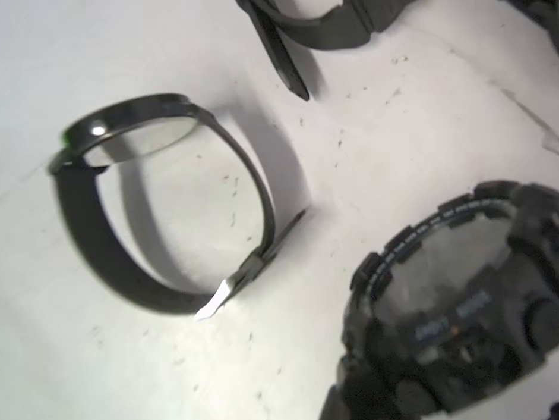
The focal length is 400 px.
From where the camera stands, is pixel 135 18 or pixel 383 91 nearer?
pixel 383 91

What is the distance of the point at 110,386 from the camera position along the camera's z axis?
161 millimetres

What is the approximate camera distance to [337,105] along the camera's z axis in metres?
0.152

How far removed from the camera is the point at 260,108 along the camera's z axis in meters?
0.159

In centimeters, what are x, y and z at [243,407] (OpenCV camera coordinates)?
(-1.0, 6.3, 14.9)

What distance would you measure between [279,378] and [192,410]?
0.031 meters

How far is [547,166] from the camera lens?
0.431 feet

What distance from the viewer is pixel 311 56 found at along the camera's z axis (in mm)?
157

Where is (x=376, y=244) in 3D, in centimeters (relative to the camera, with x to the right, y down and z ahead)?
(3.6, 1.1, 14.4)

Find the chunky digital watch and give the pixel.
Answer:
(512, 323)

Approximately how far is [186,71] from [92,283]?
82mm

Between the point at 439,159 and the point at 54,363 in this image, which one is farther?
the point at 54,363

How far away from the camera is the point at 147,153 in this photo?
16.6cm

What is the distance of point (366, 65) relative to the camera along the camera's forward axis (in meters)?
0.151

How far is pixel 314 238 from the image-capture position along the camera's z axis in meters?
0.149

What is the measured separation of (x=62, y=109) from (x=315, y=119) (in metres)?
0.101

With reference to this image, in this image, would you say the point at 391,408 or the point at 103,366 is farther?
the point at 103,366

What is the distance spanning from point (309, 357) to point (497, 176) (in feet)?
0.300
